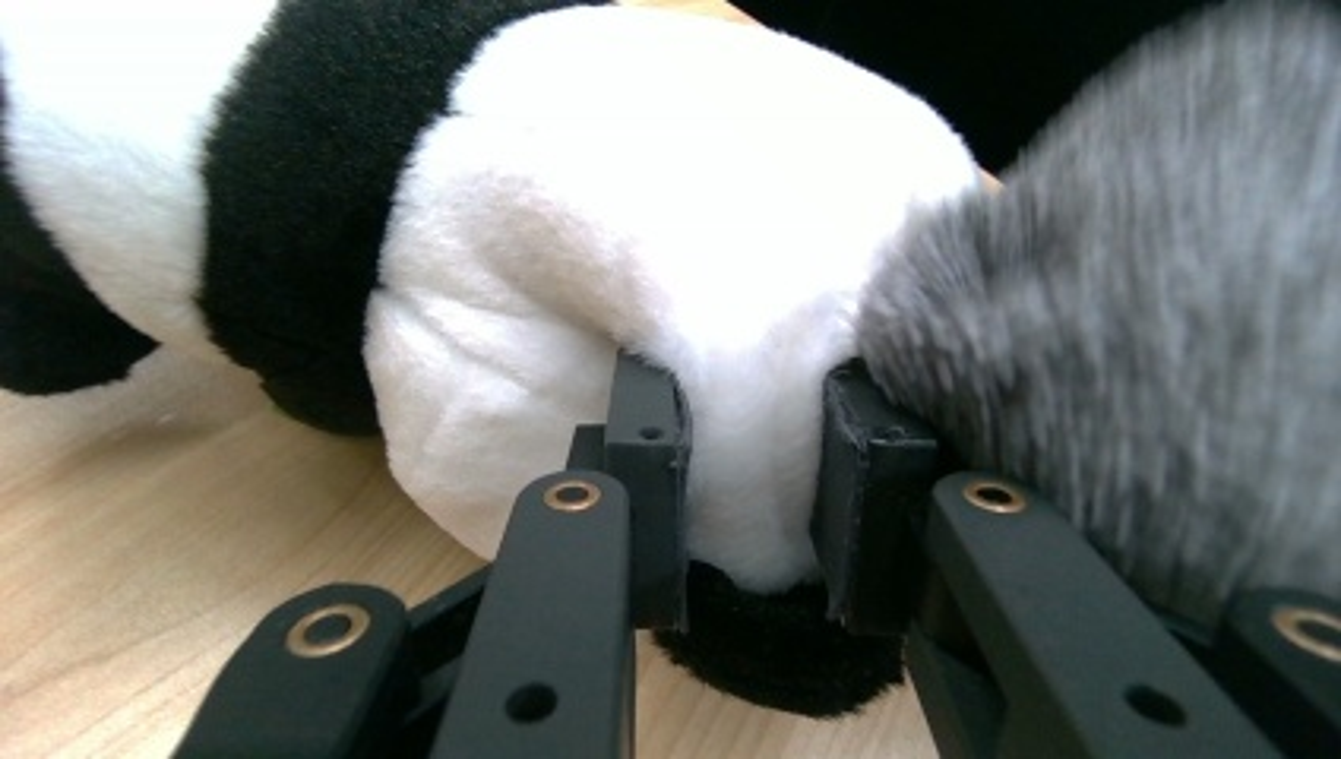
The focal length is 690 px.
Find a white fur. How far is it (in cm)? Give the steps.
Pixel: (668, 175)
Edges: (399, 195), (821, 374)
Apparent size = √((821 - 399)² + (374 - 195)²) = 458 px
True size ≈ 6.6 cm
Distance from the camera = focal length × true size / apparent size = 690 × 6.6 / 458 = 9.9 cm
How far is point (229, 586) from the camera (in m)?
0.171
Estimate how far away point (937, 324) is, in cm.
8.3
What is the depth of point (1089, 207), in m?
0.086
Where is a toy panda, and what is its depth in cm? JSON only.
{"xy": [403, 200], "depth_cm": 10.0}
